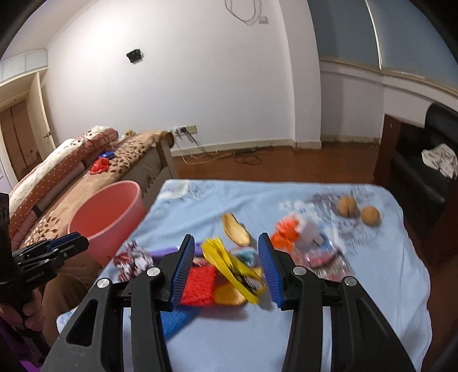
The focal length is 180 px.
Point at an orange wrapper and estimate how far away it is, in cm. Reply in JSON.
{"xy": [286, 232], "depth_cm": 21.8}
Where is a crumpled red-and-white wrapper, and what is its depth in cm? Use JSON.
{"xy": [132, 262], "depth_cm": 21.5}
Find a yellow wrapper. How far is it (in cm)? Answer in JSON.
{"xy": [229, 266], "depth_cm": 18.0}
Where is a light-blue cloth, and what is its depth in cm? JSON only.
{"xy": [286, 329], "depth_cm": 14.6}
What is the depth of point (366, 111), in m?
1.408
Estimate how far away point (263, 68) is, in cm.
129.2
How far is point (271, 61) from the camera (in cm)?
123.7
